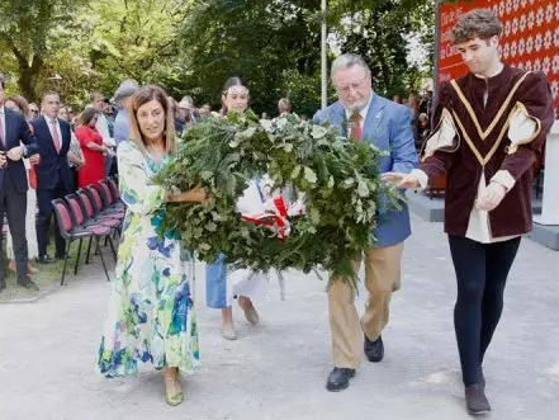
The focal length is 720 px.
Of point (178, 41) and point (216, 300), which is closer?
point (216, 300)

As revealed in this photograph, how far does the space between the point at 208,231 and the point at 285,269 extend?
1.42 feet

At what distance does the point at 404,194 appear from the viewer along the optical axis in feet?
12.3

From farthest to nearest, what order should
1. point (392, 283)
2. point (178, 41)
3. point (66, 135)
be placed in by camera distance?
point (178, 41) → point (66, 135) → point (392, 283)

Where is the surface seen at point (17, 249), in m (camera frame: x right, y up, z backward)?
(-2.47, -0.37, -6.68)

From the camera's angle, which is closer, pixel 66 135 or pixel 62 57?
pixel 66 135

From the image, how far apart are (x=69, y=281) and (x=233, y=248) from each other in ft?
13.0

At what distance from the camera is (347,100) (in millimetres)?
3930

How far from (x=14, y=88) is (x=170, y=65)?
321 inches

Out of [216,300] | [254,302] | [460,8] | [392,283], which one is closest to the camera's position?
[392,283]

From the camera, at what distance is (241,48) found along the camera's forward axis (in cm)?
2232

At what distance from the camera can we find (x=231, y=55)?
22331mm

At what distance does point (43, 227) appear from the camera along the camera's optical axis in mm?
8126

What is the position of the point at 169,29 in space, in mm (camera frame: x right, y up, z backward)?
(-4248, 6932, -27500)

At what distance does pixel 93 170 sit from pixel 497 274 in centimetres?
737

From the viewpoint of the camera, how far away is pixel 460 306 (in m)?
3.69

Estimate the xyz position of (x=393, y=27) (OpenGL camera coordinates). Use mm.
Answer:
(3682, 5893, -23205)

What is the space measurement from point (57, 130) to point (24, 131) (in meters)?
1.51

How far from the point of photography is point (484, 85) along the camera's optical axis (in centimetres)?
354

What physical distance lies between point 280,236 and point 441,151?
3.08 feet

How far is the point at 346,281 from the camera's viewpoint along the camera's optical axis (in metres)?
3.60

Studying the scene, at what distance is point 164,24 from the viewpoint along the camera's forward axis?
28136 millimetres
